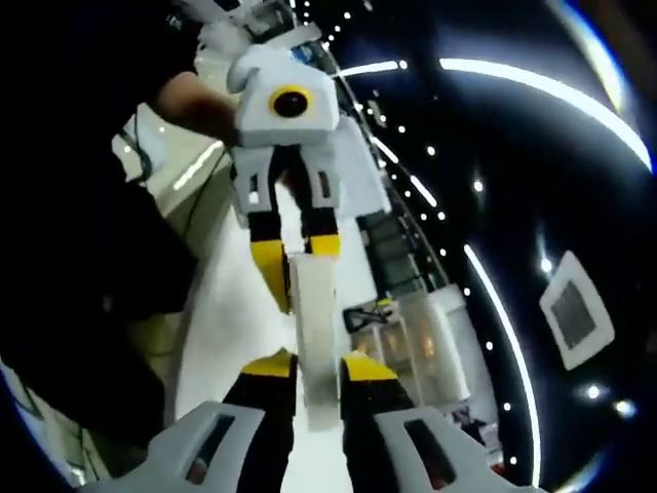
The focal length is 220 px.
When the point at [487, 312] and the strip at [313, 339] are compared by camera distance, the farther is the point at [487, 312].
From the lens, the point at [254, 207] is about 14.1 centimetres away.
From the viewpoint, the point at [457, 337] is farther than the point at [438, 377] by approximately 397.5 centimetres.
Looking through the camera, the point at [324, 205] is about 15.5 centimetres away.
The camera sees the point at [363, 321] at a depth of 52.3 centimetres.
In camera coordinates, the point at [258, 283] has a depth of 26.6 centimetres.
